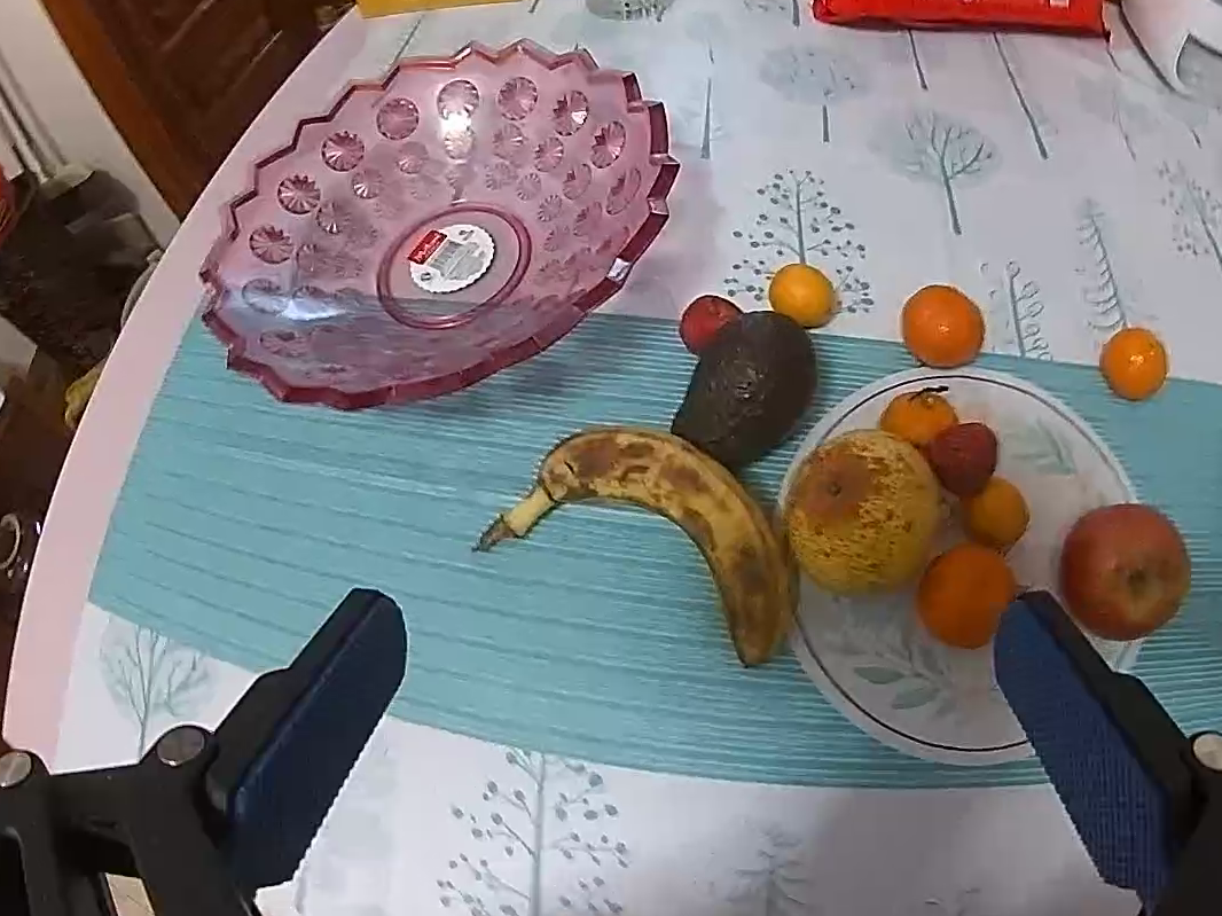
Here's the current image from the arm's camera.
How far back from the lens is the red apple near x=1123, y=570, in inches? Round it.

10 in

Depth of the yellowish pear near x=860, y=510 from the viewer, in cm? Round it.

27 cm

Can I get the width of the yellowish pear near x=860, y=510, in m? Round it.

0.07 m

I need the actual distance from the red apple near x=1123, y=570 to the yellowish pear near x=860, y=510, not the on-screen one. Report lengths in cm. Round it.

13 cm

